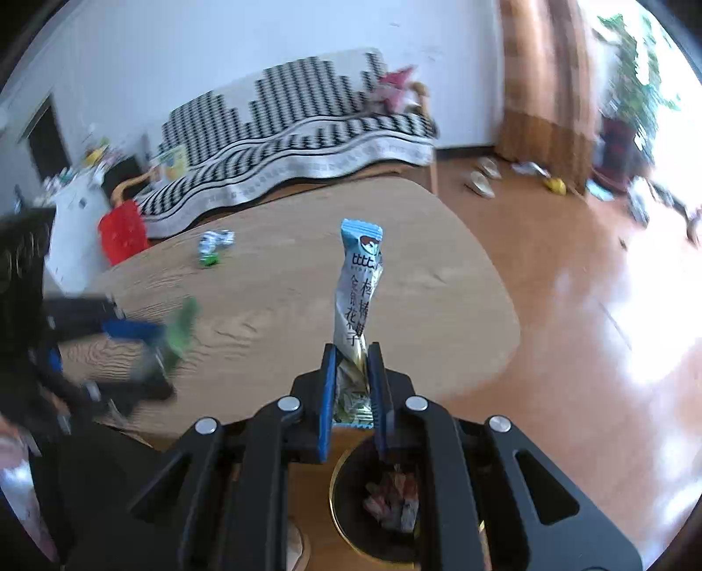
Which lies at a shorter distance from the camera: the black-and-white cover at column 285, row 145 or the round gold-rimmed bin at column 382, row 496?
round gold-rimmed bin
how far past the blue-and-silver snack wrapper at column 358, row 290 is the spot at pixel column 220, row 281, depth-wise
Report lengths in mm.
310
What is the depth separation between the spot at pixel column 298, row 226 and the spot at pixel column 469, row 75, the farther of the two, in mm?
899
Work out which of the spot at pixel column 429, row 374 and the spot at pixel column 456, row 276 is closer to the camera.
spot at pixel column 429, row 374
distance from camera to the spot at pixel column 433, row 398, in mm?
225
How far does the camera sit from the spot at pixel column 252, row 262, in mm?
440
